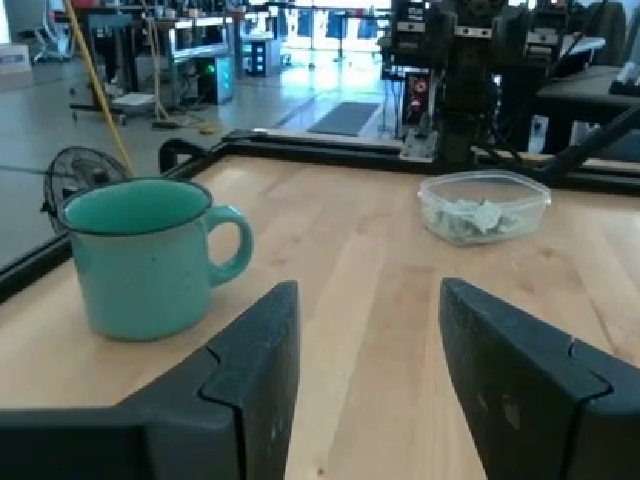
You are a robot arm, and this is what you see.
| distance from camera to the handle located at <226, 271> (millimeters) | 427 |
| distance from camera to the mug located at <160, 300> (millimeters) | 365 |
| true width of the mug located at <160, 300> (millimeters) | 137 |
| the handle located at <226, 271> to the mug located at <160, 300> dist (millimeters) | 74 |
